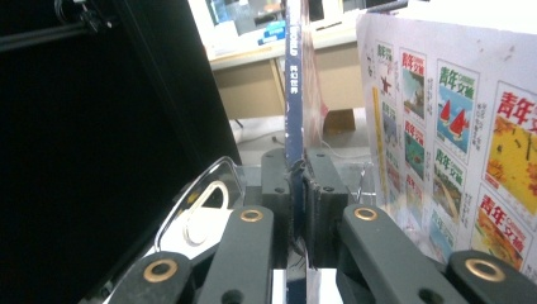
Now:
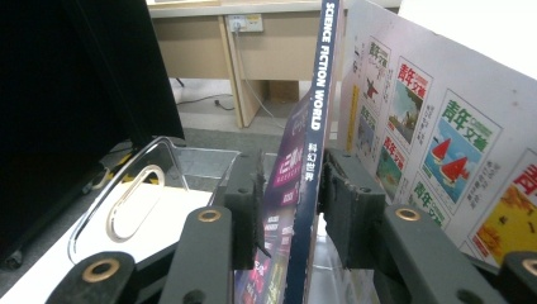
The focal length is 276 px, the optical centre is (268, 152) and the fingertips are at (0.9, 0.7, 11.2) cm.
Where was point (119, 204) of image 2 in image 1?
[192, 213]
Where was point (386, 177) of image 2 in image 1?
[414, 159]
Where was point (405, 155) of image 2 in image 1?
[423, 130]
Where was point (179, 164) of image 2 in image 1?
[242, 184]
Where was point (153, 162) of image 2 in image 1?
[218, 180]
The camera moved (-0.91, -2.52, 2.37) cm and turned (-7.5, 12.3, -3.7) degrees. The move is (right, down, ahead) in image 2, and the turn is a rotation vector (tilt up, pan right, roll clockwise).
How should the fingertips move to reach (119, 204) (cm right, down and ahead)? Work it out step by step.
Same point in image 1: (192, 213)
Lens distortion: small
Without the rotation = (192, 213) rotated by (7.5, -12.3, 3.7) degrees = (122, 172)
Parallax in y = 172 - 204 = -32 px
Pixels from centre = 172 - 152 = 20 px
Depth = (focal length · move down - pixels from centre · move ahead) / parallax = (276 · (-2.52) - 20 · 2.37) / (-32) = (-695.52 - 47.4) / (-32) = -742.92 / (-32) = 23.2 cm
Right of the camera = (x - centre x) · depth / focal length = (119 - 268) · 23.2 / 276 = -12.5 cm
Down from the camera = (y - centre y) · depth / focal length = (204 - 152) · 23.2 / 276 = 4.4 cm
From the fingertips = (right, down, depth) - fingertips = (-12.5, 4.4, 23.2) - (0.9, 0.7, 11.2) = (-13.4, 3.7, 12.0) cm
If I closed now, would that point be between the fingertips? no
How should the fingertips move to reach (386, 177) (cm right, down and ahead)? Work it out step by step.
Same point in image 1: (414, 159)
Lens distortion: small
Without the rotation = (414, 159) rotated by (7.5, -12.3, 3.7) degrees = (346, 130)
Parallax in y = 130 - 177 = -47 px
Pixels from centre = 130 - 152 = -22 px
Depth = (focal length · move down - pixels from centre · move ahead) / parallax = (276 · (-2.52) - (-22) · 2.37) / (-47) = (-695.52 - (-52.14)) / (-47) = -643.38 / (-47) = 13.7 cm
Right of the camera = (x - centre x) · depth / focal length = (386 - 268) · 13.7 / 276 = 5.9 cm
Down from the camera = (y - centre y) · depth / focal length = (177 - 152) · 13.7 / 276 = 1.2 cm
From the fingertips = (right, down, depth) - fingertips = (5.9, 1.2, 13.7) - (0.9, 0.7, 11.2) = (5.0, 0.5, 2.5) cm
If I closed now, would that point be between the fingertips? no
